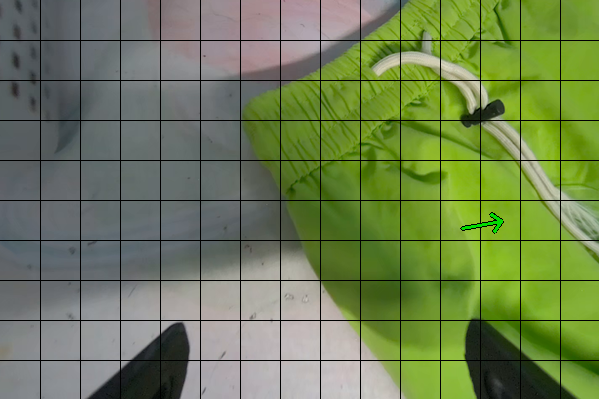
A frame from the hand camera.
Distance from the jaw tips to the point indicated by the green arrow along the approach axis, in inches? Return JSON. {"result_in": 2.8}
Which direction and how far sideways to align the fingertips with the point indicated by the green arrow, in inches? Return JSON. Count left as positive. {"left_in": -4.0}
